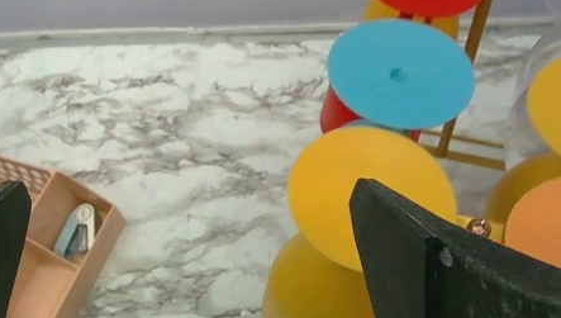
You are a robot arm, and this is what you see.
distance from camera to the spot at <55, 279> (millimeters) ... 595
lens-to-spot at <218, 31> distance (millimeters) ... 823
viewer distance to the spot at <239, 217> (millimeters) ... 649
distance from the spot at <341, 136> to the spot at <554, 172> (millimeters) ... 135
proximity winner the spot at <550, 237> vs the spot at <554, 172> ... spot at <550, 237>
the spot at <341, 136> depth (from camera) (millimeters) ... 273
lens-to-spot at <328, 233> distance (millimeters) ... 243
